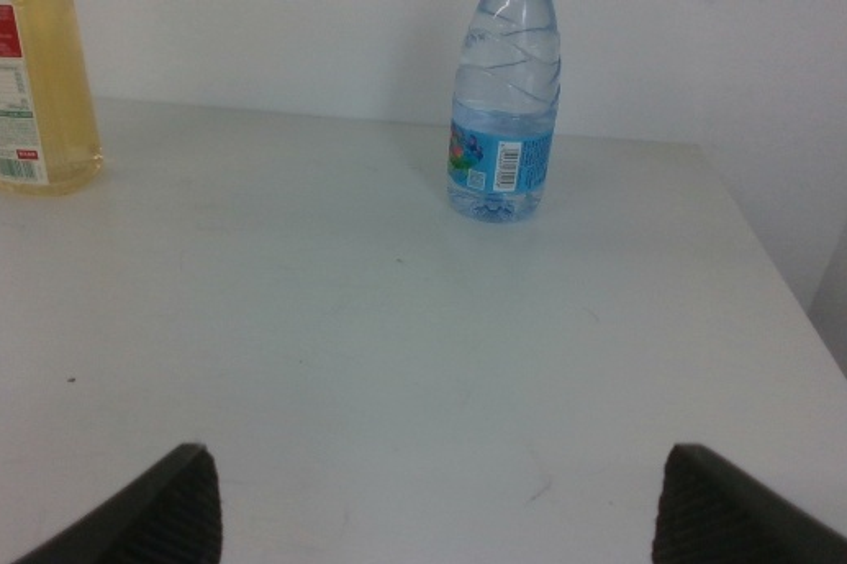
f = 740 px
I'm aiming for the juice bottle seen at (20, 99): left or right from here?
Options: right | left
left
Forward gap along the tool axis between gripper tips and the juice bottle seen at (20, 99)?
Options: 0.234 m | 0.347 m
0.347 m
